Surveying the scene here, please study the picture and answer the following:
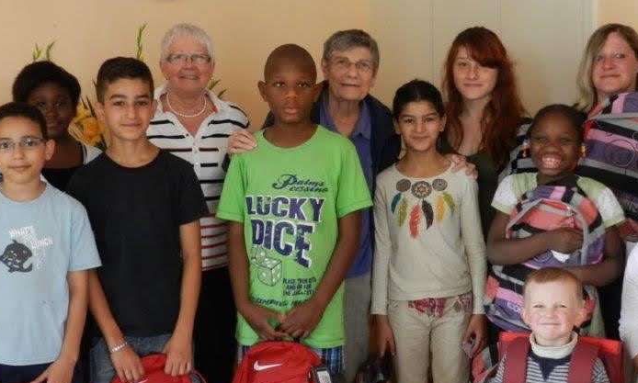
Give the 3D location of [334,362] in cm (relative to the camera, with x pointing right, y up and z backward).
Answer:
(5, -51, -286)

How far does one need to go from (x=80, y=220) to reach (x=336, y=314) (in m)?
0.80

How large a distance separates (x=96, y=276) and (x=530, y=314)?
3.85ft

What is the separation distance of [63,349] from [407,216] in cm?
110

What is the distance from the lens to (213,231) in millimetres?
3031

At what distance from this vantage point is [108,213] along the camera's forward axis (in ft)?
8.64

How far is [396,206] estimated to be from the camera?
2987 mm

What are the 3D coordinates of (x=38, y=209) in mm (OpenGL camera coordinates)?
(-744, -49, -2530)

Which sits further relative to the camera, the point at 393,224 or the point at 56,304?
the point at 393,224

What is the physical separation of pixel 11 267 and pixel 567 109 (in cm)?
161

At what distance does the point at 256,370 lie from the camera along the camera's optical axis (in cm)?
270

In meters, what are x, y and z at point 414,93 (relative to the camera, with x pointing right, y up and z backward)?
(0.30, 0.31, -2.99)

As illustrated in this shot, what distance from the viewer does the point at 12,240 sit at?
250cm

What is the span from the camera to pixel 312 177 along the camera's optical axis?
279 centimetres

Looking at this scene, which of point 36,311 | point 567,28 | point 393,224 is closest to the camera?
point 36,311

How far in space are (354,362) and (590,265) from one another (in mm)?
824

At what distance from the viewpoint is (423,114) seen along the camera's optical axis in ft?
9.72

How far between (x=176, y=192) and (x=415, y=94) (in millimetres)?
826

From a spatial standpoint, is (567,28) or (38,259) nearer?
(38,259)

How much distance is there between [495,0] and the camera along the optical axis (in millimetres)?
4024

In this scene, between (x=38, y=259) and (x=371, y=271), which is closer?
(x=38, y=259)

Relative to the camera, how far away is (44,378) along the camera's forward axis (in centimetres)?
252

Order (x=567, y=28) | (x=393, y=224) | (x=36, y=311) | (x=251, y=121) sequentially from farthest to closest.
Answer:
1. (x=251, y=121)
2. (x=567, y=28)
3. (x=393, y=224)
4. (x=36, y=311)
